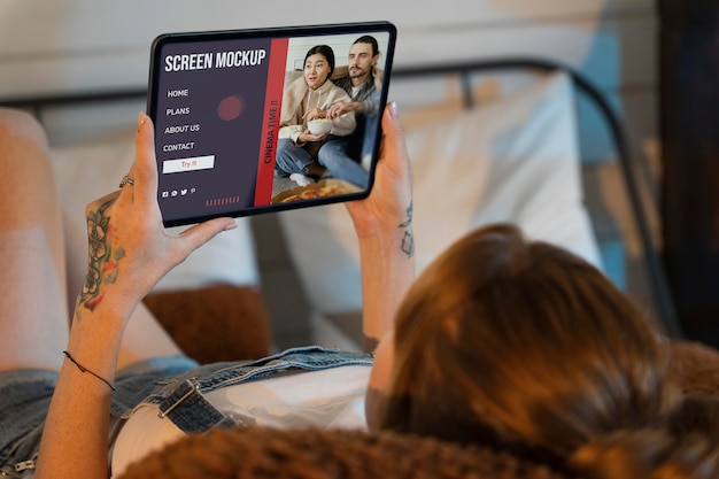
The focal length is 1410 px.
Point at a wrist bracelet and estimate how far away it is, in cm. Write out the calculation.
Location: (87, 370)
Endpoints: (62, 353), (115, 389)
Apparent size = √((115 - 62)² + (389 - 353)²) = 64 px
Real size ≈ 6.2 cm
Depth = focal length · real size / apparent size = 1410 · 6.2 / 64 = 136.6 cm
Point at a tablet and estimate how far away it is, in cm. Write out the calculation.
Location: (267, 116)
Endpoints: (156, 151), (388, 79)
Apparent size = √((388 - 156)² + (151 - 79)²) = 243 px
Real size ≈ 24.7 cm
Depth = focal length · real size / apparent size = 1410 · 24.7 / 243 = 143.3 cm
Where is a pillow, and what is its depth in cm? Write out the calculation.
Location: (464, 188)
Endpoints: (296, 267), (574, 136)
Apparent size = √((574 - 296)² + (267 - 136)²) = 307 px
Real size ≈ 47.6 cm
Depth = focal length · real size / apparent size = 1410 · 47.6 / 307 = 218.6 cm
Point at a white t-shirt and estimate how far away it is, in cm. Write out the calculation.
Location: (259, 409)
Endpoints: (116, 441), (366, 386)
Apparent size = √((366 - 116)² + (441 - 386)²) = 256 px
Real size ≈ 25.2 cm
Depth = focal length · real size / apparent size = 1410 · 25.2 / 256 = 138.8 cm
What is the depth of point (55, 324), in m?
1.641
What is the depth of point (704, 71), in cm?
223.0
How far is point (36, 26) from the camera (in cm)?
207.5
